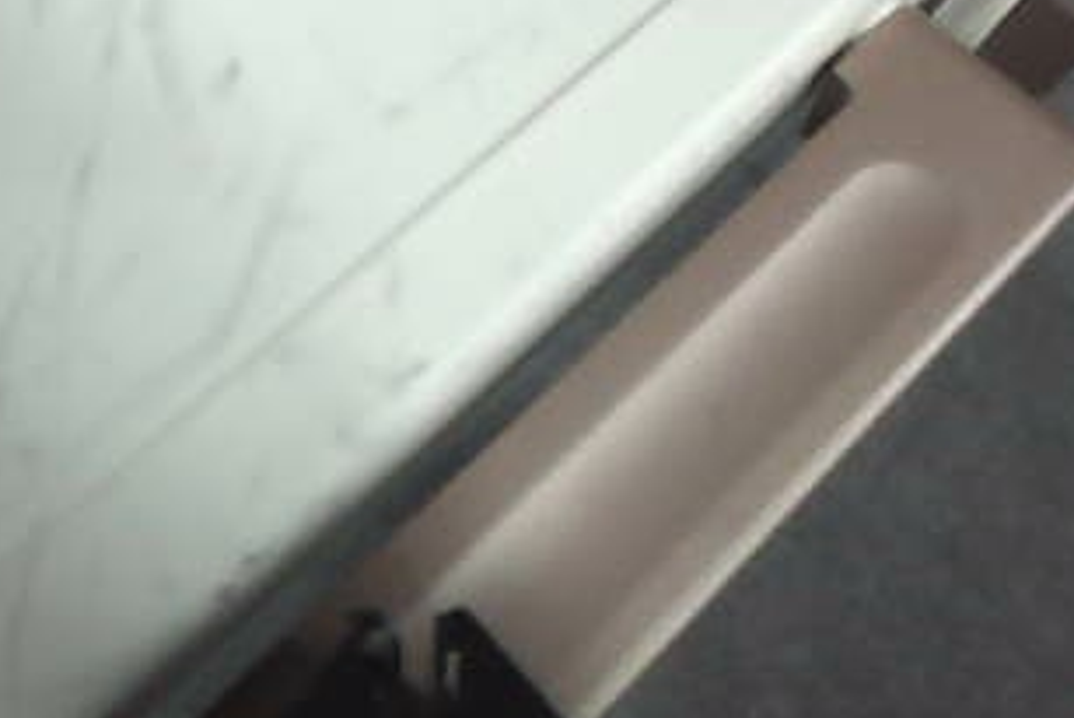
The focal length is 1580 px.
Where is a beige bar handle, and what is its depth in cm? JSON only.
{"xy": [606, 516], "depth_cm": 13.8}
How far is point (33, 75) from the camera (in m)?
0.13
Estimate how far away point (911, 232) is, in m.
0.15
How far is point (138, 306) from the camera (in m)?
0.13
